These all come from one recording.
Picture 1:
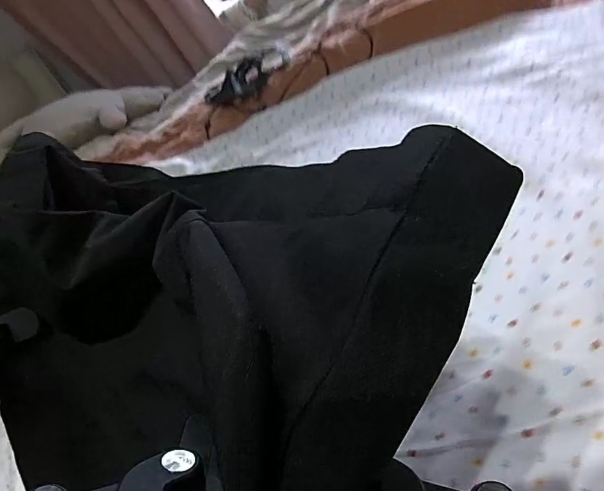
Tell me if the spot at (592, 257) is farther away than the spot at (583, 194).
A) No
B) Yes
A
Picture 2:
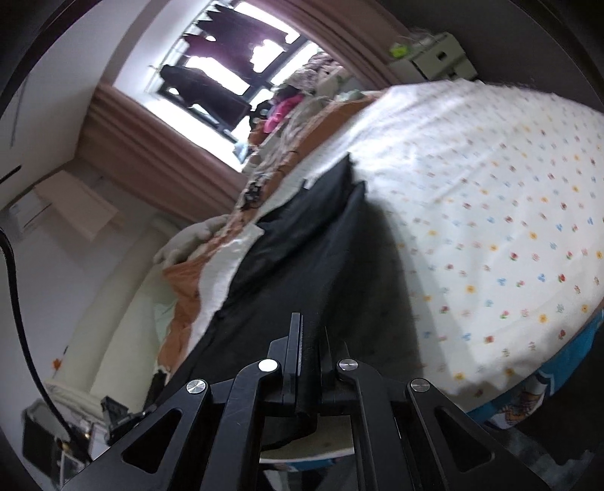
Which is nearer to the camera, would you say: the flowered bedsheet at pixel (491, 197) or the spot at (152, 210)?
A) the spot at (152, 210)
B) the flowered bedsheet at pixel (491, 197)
B
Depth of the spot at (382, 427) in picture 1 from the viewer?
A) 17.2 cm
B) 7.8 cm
B
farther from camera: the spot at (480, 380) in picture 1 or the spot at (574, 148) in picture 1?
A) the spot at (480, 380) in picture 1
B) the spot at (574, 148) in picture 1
B
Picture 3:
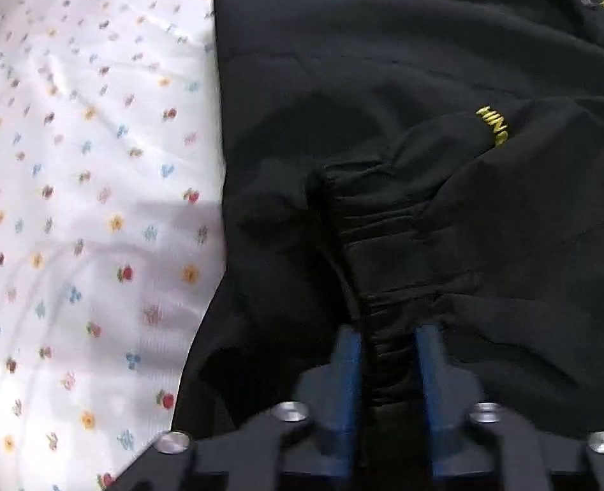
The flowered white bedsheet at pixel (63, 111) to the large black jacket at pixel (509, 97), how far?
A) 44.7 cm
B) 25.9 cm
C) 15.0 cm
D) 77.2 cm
B
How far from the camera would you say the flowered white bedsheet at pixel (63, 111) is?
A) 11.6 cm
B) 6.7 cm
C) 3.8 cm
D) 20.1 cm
D
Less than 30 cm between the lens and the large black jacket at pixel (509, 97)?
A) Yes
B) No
A
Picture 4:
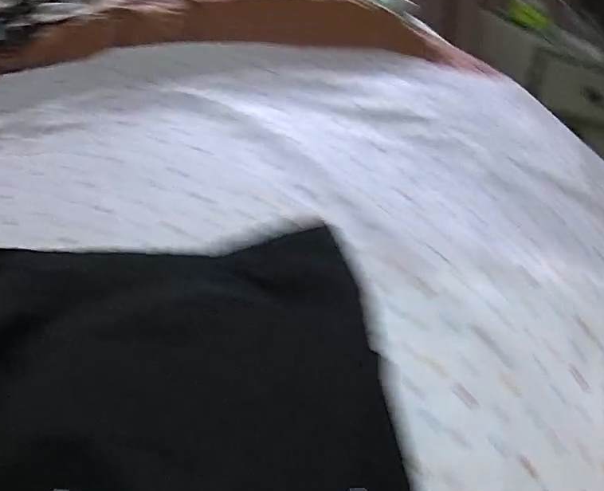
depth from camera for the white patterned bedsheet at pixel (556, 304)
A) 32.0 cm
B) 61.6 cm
A
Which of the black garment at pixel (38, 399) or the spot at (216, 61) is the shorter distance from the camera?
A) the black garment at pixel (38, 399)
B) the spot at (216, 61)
A
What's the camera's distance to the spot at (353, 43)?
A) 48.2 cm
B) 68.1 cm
B
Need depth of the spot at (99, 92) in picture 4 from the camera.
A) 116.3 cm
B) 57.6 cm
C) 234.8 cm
B
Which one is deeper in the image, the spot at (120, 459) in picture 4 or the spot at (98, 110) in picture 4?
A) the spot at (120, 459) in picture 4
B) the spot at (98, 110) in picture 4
B
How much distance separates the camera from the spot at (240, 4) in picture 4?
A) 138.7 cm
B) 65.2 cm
B
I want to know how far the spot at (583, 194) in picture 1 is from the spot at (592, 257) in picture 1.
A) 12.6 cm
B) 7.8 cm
B
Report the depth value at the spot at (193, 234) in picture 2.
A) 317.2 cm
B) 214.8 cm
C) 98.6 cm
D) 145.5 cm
D
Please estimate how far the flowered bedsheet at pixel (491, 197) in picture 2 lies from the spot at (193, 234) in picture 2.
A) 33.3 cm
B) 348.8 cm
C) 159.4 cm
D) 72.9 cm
C
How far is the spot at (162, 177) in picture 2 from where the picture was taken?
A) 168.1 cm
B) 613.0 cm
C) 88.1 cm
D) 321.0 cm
A
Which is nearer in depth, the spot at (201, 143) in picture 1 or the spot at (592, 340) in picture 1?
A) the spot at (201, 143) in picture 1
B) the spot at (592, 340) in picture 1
B
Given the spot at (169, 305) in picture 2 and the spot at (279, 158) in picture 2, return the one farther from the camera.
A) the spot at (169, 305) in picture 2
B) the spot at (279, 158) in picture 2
A
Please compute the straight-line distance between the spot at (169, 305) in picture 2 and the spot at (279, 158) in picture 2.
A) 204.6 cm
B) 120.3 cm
B
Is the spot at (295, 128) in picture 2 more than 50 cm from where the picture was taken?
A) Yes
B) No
A
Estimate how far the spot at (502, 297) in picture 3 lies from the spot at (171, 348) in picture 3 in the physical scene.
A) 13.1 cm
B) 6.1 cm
A
